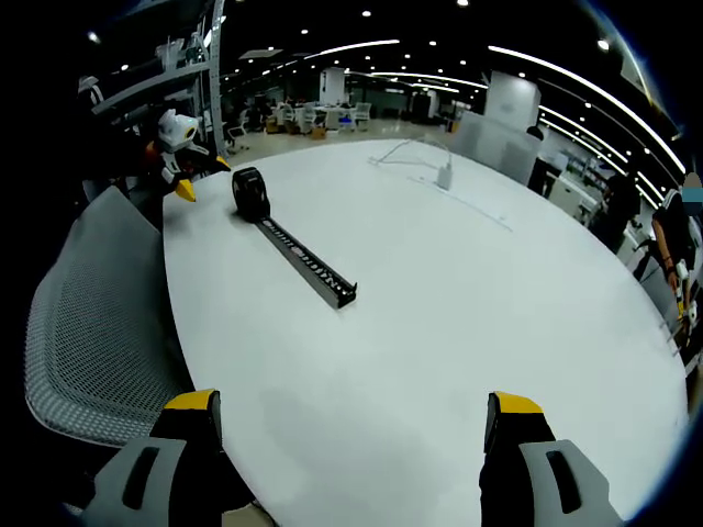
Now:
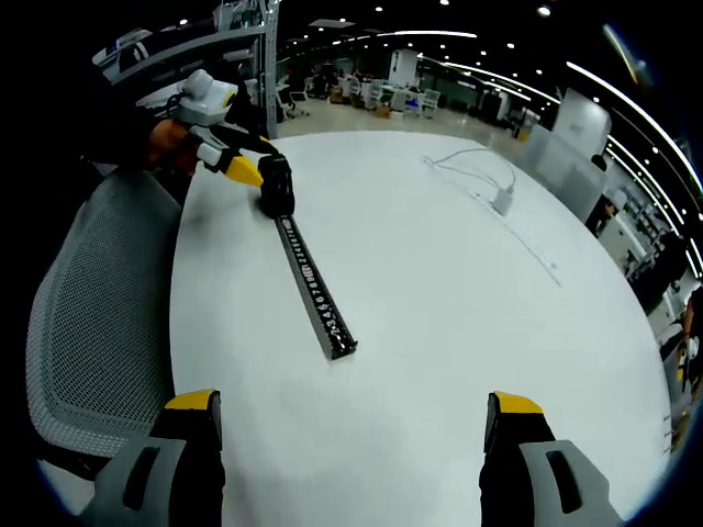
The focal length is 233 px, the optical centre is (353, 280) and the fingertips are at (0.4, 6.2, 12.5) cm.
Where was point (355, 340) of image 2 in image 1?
[352, 285]
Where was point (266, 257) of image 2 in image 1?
[253, 250]
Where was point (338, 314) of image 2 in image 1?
[333, 271]
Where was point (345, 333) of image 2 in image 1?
[343, 283]
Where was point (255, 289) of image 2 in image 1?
[252, 274]
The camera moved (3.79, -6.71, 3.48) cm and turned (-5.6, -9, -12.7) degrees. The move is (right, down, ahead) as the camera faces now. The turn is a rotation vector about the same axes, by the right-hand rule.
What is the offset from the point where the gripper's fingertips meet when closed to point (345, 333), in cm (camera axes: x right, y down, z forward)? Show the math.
In image 1: (343, 283)
Lens distortion: small
Corrected for the turn = (343, 283) rotated by (5.6, 9, 12.7) degrees = (382, 262)
Disparity in y = 262 - 333 = -71 px
Pixels from centre = 262 - 280 = -18 px
Depth = (focal length × move down - pixels from centre × move ahead) / disparity = (233 × (-6.71) - (-18) × 3.48) / (-71) = (-1563.43 - (-62.64)) / (-71) = -1500.79 / (-71) = 21.1 cm
Right of the camera = (x - centre x) × depth / focal length = (345 - 353) × 21.1 / 233 = -0.7 cm
Down from the camera = (y - centre y) × depth / focal length = (333 - 280) × 21.1 / 233 = 4.8 cm
From the fingertips = (right, down, depth) - fingertips = (-0.7, 4.8, 21.1) - (0.4, 6.2, 12.5) = (-1.1, -1.4, 8.6) cm
Would the fingertips close on that exact spot? no
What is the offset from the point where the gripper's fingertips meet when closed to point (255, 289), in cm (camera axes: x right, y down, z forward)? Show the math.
In image 1: (252, 274)
Lens distortion: small
Corrected for the turn = (252, 274) rotated by (5.6, 9, 12.7) degrees = (298, 235)
Disparity in y = 235 - 289 = -54 px
Pixels from centre = 235 - 280 = -45 px
Depth = (focal length × move down - pixels from centre × move ahead) / disparity = (233 × (-6.71) - (-45) × 3.48) / (-54) = (-1563.43 - (-156.6)) / (-54) = -1406.83 / (-54) = 26.1 cm
Right of the camera ≈ -11.8 cm
Down from the camera ≈ 1.1 cm
From the fingertips = (right, down, depth) - fingertips = (-11.8, 1.1, 26.1) - (0.4, 6.2, 12.5) = (-12.2, -5.1, 13.6) cm
Would the fingertips close on that exact spot? no
